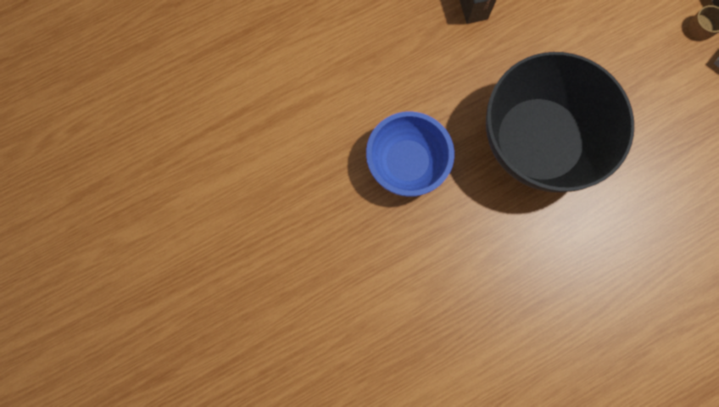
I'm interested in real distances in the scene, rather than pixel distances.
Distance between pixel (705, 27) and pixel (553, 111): 19.4 centimetres
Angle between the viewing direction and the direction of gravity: 12°
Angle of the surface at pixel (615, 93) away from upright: 7°
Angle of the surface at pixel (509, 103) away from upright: 34°
